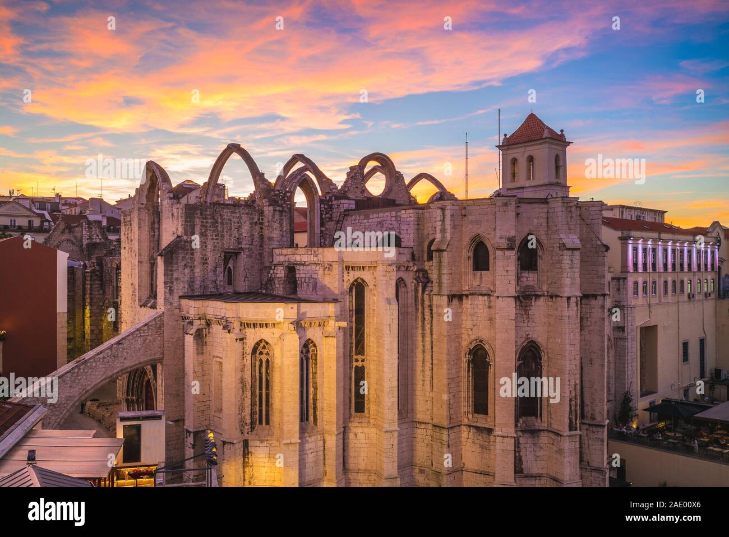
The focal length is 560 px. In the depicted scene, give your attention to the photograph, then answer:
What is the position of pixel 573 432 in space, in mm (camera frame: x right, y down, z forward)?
(7899, 6203, 21188)

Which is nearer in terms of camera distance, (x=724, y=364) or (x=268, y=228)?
(x=268, y=228)

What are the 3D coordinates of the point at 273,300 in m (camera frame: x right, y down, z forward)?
(-3.29, 1.17, 20.25)

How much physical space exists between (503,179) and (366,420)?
26.1 metres

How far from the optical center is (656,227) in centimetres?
4341

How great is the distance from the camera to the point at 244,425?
19516 millimetres

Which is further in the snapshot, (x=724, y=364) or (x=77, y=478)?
(x=724, y=364)

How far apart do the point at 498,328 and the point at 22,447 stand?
1556cm

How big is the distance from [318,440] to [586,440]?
430 inches

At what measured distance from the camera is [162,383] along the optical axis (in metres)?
22.2

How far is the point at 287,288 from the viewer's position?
23562mm

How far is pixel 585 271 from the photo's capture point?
23.1 meters

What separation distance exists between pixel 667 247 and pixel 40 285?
1613 inches

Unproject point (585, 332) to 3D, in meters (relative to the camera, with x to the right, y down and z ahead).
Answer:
(9.07, 2.63, 22.97)

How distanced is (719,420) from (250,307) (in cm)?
2535

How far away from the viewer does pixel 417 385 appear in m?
22.7

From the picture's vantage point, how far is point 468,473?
2197 cm

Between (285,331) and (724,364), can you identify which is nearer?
(285,331)

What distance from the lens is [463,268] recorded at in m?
22.4

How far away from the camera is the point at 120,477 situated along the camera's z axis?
17.2 metres

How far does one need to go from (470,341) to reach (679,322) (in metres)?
27.6

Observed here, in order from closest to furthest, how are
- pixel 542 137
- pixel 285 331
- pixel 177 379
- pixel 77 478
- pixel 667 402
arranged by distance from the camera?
pixel 77 478 → pixel 285 331 → pixel 177 379 → pixel 667 402 → pixel 542 137

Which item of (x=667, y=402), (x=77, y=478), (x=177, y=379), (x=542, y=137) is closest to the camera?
(x=77, y=478)
